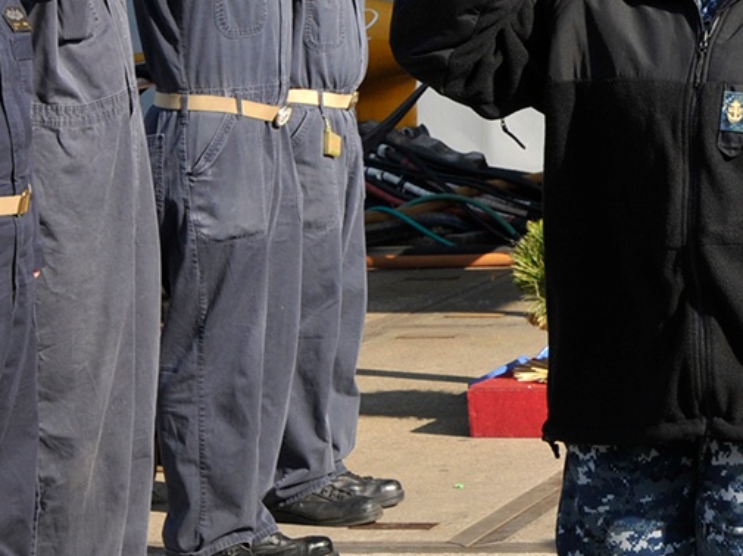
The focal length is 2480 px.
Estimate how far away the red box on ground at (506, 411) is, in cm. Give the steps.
Edges: (467, 407), (547, 407)
True span ~ 26.6 cm
Span in pixels = 547 - 467 = 80 px
Distance from the camera = focal length * true span / span in pixels = 2480 * 26.6 / 80 = 824.6 cm
